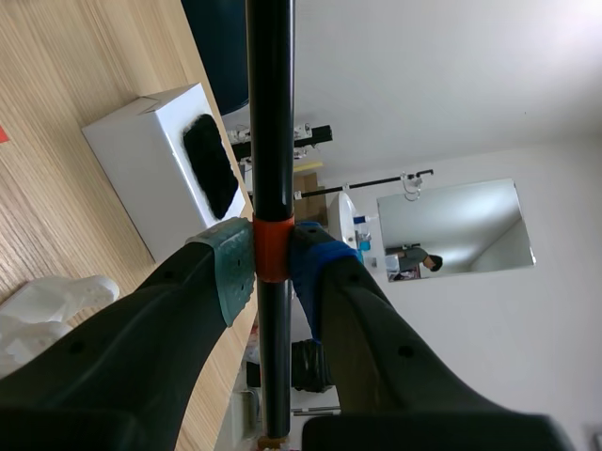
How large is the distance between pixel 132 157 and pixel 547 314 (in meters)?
2.67

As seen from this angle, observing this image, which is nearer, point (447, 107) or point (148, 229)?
point (148, 229)

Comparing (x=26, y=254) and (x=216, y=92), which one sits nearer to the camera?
(x=26, y=254)

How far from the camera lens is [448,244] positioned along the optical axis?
254.5 cm

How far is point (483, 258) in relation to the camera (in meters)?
2.48

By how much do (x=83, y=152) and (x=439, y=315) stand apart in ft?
8.13

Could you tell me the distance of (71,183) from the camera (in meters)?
0.30

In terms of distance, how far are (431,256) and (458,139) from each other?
2.629 feet

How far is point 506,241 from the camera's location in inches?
96.85

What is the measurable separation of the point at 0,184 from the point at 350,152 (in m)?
2.29

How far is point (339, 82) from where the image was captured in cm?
177.7

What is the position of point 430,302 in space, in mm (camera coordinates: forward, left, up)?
(2479, -833, -530)

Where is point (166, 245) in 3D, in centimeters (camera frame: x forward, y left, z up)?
(37.7, 14.4, -2.3)

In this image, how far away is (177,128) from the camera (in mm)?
329

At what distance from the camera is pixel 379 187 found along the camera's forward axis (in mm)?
2707

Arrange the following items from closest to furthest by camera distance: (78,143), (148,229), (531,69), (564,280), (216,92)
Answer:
(78,143) → (148,229) → (216,92) → (531,69) → (564,280)

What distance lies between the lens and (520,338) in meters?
2.30

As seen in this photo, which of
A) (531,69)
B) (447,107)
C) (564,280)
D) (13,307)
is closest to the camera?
(13,307)

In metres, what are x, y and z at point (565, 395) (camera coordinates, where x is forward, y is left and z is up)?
(2.174, -1.551, -1.029)

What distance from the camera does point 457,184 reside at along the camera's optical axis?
2594mm

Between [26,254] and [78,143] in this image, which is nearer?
[26,254]

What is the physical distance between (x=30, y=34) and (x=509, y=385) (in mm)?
2709

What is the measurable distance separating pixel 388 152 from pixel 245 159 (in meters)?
0.97
